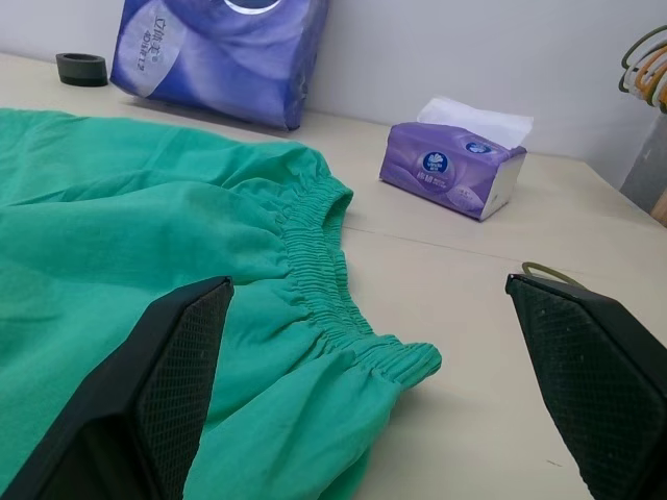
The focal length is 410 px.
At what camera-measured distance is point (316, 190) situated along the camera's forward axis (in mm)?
335

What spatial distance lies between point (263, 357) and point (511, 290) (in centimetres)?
11.2

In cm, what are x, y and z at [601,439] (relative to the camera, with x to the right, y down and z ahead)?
(4.5, 3.2, 6.8)

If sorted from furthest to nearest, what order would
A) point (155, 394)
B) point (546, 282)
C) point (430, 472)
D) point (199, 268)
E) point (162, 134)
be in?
point (162, 134), point (199, 268), point (430, 472), point (546, 282), point (155, 394)

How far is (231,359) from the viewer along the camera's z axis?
0.578ft

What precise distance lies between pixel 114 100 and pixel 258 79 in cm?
21.6

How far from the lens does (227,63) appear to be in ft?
1.629

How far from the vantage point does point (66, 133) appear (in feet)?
1.193

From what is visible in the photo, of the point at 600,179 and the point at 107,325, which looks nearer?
the point at 107,325

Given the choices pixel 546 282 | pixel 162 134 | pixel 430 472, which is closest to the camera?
pixel 546 282

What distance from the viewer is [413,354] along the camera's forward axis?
178 mm

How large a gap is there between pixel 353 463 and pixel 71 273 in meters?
0.162

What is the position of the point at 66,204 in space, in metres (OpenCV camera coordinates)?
(-0.141, -0.024, 0.216)

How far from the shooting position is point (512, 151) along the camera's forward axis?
15.69 inches

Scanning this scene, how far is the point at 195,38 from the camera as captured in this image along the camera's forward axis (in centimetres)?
50.0

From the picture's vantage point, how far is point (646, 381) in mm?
60

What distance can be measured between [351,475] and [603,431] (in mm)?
98

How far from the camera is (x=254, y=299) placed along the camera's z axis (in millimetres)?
207

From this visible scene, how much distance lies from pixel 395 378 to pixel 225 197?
0.162 m

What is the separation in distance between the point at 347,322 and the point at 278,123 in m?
0.355

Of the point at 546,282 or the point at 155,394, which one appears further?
the point at 546,282

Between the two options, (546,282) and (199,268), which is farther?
(199,268)

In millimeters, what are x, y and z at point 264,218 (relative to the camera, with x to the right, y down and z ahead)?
(-45, -22, 283)
